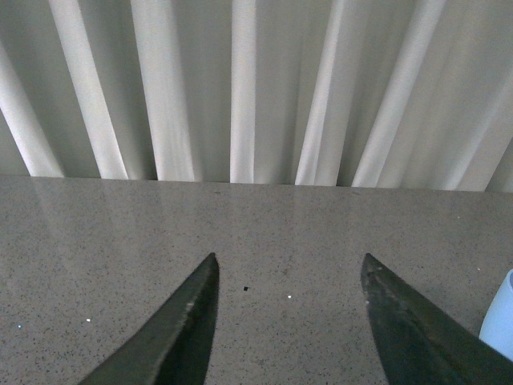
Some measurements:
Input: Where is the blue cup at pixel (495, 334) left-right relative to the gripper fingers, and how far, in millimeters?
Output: right 246
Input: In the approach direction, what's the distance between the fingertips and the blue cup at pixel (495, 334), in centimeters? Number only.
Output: 14.1
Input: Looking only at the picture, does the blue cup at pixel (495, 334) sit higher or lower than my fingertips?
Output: lower
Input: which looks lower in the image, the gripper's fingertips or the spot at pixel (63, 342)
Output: the spot at pixel (63, 342)
